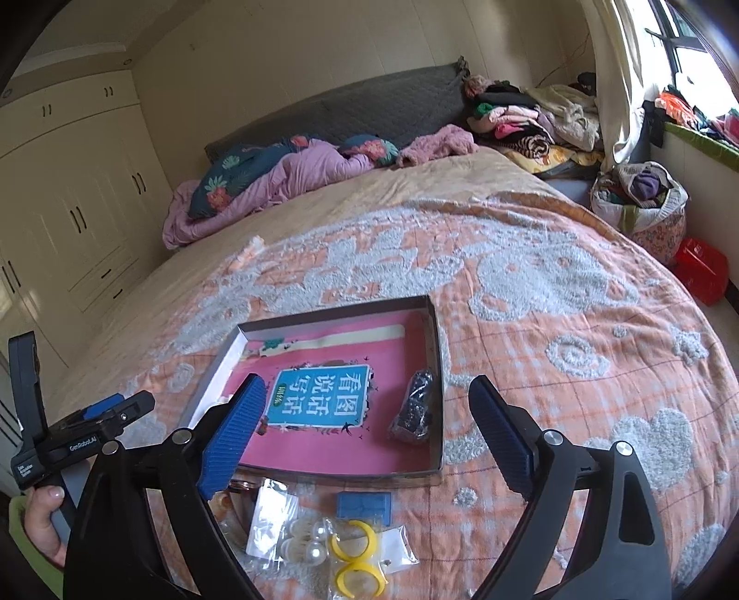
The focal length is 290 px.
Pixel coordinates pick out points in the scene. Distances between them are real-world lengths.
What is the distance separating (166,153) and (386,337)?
3085mm

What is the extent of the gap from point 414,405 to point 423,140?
1465 millimetres

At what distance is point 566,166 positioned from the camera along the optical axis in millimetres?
1112

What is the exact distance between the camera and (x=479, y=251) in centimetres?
47.1

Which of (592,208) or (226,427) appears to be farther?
(592,208)

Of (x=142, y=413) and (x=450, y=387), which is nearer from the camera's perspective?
(x=142, y=413)

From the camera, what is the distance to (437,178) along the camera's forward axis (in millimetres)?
962

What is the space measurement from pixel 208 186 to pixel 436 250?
137.4 cm

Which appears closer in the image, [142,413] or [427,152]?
[142,413]

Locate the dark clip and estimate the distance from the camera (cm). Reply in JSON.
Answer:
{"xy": [413, 408], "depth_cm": 23.5}

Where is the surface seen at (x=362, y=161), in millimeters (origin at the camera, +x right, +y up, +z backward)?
(-23, 753, -1382)

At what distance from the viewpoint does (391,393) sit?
0.290 m

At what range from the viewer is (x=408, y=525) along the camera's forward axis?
0.586 ft

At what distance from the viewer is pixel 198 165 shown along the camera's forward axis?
212.8 centimetres

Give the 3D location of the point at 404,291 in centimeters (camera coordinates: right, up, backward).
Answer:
(5.8, 1.8, -43.7)

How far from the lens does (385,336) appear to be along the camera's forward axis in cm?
36.6

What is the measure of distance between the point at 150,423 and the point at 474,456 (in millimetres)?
466

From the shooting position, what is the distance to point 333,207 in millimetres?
1000
